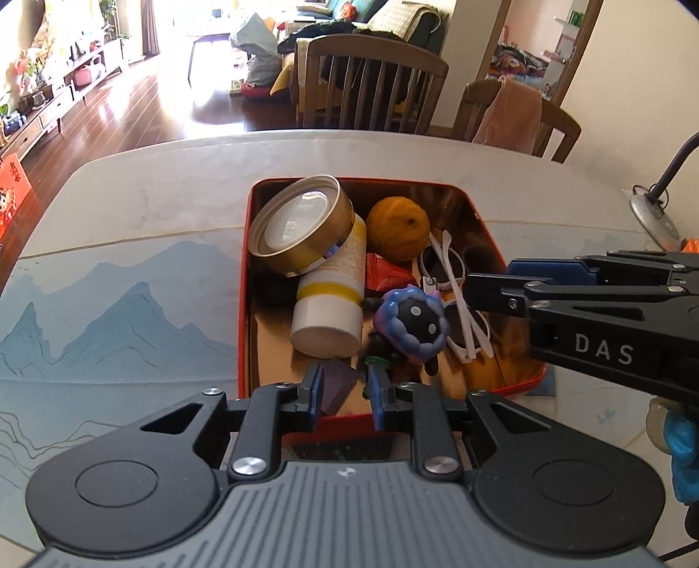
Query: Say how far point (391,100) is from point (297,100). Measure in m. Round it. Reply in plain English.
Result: The segment joining point (391,100) and point (297,100) has a length of 0.85 m.
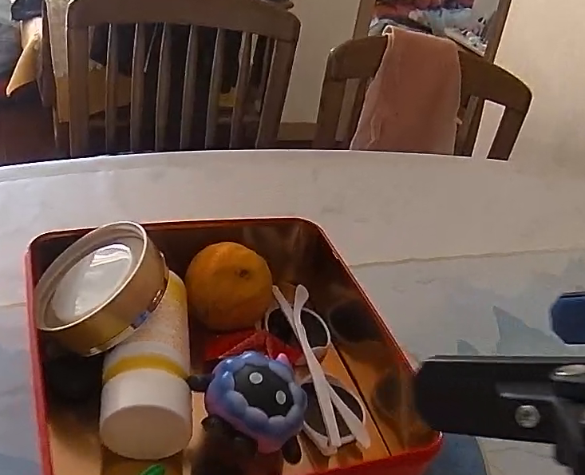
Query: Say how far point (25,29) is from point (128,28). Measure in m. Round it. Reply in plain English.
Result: The segment joining point (25,29) and point (128,28) has a length of 1.10 m.
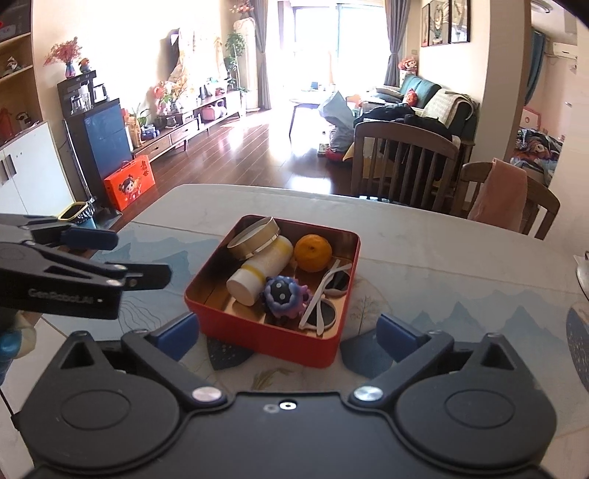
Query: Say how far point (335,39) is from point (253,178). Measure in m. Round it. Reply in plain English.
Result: The segment joining point (335,39) and point (253,178) has a length of 3.20 m.
